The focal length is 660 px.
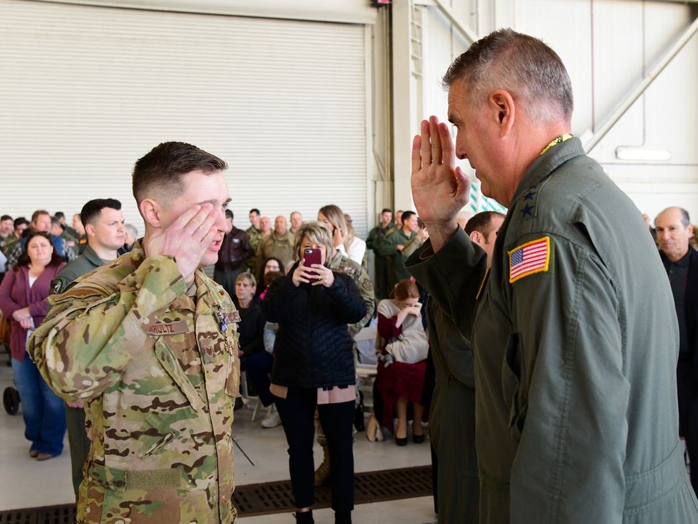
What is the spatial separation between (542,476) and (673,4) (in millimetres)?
15197

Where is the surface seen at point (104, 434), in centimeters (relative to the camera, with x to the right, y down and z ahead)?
(-68, 48, 184)

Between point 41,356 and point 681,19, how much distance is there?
15311 mm

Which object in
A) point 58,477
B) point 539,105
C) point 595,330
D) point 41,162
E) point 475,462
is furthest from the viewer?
point 41,162

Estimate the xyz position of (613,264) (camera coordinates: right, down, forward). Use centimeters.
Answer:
(48, 0, 119)

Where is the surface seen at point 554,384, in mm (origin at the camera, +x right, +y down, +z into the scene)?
(356, 212, 1139)

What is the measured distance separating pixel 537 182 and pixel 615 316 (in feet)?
1.06

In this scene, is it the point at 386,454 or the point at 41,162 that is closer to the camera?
the point at 386,454

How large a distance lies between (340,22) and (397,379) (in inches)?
349

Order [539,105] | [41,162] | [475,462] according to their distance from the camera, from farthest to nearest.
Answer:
[41,162], [475,462], [539,105]

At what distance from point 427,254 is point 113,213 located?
2.59 meters

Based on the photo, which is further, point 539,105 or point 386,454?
point 386,454

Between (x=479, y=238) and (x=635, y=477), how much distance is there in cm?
225

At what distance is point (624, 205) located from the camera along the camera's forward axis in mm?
1292

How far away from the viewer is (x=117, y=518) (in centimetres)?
180

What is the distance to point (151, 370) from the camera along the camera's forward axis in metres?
1.84

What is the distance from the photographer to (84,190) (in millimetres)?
11559

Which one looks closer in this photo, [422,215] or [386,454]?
[422,215]

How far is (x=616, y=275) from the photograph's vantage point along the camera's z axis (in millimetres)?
1188

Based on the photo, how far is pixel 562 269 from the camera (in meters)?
1.16

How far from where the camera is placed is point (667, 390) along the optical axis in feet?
4.26

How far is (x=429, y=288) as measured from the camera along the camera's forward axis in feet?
6.49

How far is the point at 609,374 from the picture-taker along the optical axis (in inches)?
44.5
